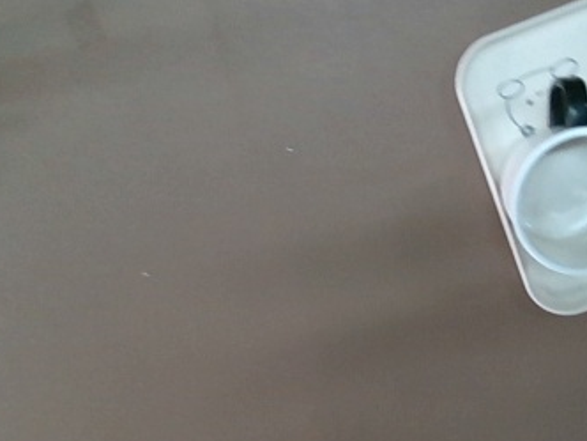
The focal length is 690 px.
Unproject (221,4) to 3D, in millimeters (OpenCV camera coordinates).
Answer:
(-51, -157, 516)

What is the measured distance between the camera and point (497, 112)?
0.50 m

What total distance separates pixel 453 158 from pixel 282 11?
166mm

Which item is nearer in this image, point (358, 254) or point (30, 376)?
point (358, 254)

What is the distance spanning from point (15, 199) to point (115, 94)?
0.12 m

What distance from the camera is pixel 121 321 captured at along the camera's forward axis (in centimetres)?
57.5

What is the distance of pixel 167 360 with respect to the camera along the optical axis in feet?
1.89

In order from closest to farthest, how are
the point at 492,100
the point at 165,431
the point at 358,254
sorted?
the point at 492,100
the point at 358,254
the point at 165,431

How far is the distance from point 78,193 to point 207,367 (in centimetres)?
17.1

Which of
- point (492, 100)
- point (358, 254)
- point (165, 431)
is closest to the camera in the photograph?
point (492, 100)

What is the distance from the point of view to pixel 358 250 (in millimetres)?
535

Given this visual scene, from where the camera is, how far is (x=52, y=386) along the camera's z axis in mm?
595

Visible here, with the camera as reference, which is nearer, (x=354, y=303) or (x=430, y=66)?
(x=430, y=66)

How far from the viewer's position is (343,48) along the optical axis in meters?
0.51

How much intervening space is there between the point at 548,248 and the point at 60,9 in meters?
0.40

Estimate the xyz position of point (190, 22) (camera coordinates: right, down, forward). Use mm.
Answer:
(-74, -145, 522)

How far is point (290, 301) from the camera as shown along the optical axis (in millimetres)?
551

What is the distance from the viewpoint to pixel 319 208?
534mm

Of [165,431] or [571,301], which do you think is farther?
[165,431]

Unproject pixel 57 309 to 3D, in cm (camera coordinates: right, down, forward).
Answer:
(-19.0, 7.3, 58.1)

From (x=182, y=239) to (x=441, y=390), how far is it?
0.24 metres

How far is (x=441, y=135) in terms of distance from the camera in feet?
1.68

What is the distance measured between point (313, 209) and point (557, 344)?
22.3 cm
